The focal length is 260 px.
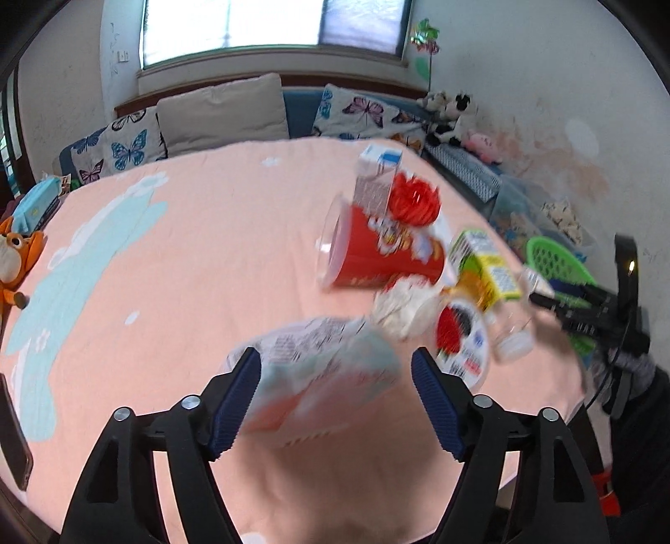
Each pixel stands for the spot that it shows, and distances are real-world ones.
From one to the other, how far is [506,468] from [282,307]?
26.1 centimetres

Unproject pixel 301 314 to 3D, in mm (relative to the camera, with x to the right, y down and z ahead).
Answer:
(-30, 27, 235)

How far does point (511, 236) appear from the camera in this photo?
0.823 metres

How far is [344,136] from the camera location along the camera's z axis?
3.536 feet

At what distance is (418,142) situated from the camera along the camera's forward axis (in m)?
1.166

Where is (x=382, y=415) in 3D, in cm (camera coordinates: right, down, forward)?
(3.7, 10.1, 18.0)

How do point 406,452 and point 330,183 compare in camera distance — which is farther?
point 330,183

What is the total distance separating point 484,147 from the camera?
39.37 inches

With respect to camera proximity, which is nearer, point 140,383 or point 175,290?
point 140,383

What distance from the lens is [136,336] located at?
19.6 centimetres

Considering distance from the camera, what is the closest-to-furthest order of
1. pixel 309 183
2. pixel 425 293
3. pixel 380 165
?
pixel 425 293 < pixel 380 165 < pixel 309 183

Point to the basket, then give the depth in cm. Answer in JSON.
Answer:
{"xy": [553, 260], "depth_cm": 41.7}

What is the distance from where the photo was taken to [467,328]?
194 millimetres

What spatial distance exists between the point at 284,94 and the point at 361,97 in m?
0.376

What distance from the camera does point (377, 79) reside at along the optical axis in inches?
54.45

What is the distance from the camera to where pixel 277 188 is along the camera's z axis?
1.256ft

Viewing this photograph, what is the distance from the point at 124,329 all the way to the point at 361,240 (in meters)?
0.251

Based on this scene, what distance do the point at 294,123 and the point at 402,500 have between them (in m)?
1.355
